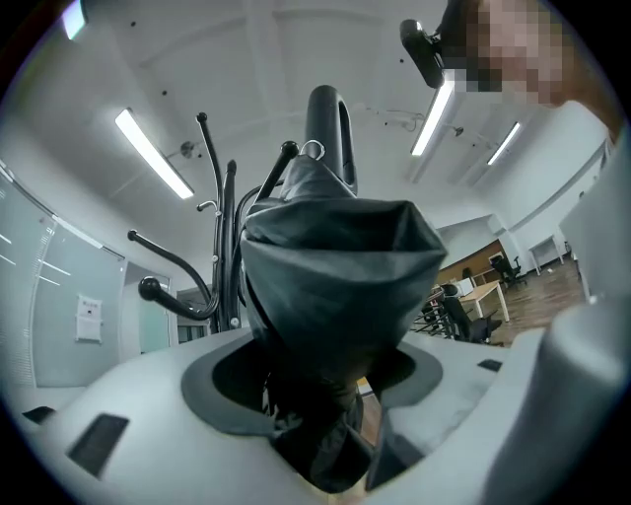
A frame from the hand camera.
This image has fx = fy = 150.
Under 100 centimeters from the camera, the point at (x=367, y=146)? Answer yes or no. no
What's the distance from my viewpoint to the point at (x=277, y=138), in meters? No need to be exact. That's 2.04 meters.
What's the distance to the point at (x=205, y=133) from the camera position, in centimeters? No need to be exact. 21 centimeters from the camera.
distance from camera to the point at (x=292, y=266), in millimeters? Somewhere near 65 millimeters.
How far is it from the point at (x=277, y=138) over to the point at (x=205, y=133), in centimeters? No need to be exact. Around 247 centimeters.
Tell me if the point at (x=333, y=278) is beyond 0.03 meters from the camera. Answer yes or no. yes
